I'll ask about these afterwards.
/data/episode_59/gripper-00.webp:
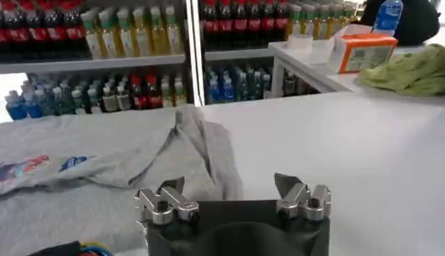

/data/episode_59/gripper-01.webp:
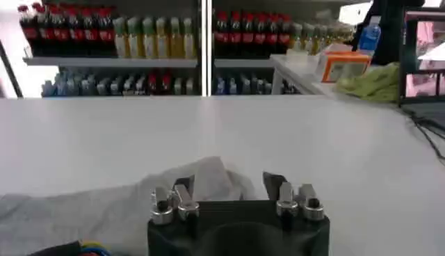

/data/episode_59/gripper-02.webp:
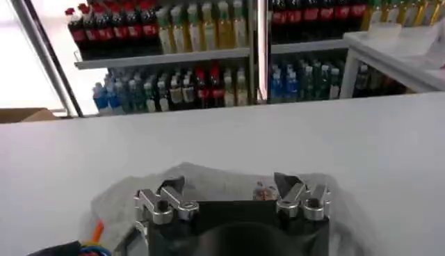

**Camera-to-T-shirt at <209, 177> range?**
about 11.7 in

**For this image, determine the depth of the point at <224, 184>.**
about 11.2 in

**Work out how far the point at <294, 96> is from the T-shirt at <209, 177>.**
about 40.4 in

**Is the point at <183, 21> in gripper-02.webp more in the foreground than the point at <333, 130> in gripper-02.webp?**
no

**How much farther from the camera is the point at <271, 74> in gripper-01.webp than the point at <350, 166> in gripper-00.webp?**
46.9 in

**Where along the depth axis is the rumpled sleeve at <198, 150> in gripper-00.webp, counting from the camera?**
about 13.5 in

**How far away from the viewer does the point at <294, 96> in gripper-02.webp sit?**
about 47.8 in

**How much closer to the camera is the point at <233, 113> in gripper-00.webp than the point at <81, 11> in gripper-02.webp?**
26.3 in

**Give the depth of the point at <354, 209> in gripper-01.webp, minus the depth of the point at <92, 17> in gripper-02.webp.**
-31.0 in

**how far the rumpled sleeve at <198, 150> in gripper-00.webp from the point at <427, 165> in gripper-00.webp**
about 12.5 in

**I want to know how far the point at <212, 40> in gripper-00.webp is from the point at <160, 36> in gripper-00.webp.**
about 9.8 in

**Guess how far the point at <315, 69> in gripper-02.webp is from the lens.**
about 45.6 in

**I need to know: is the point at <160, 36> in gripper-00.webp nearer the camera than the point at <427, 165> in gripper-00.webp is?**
no

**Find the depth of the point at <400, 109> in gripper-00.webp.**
about 17.9 in

